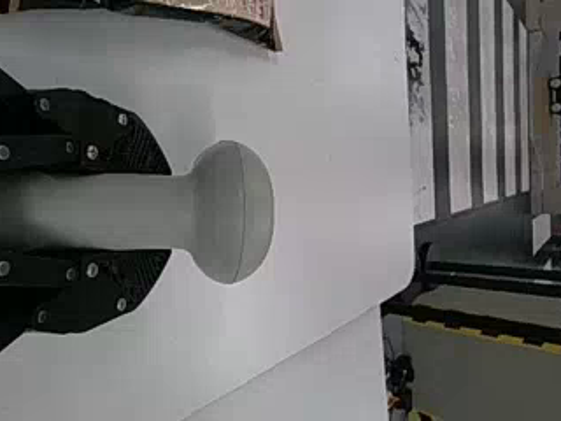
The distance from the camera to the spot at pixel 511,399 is 191cm.
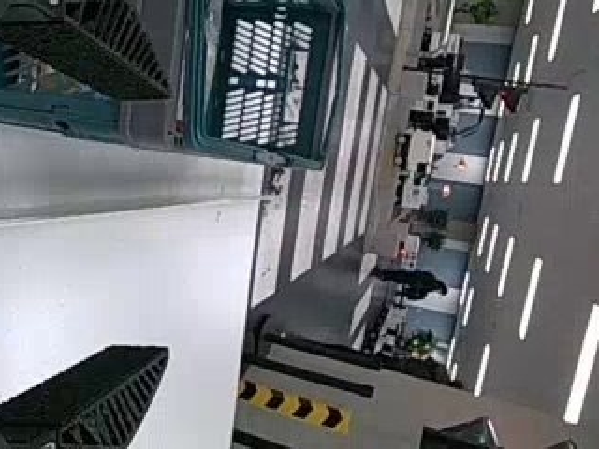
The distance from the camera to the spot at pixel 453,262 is 1136cm.
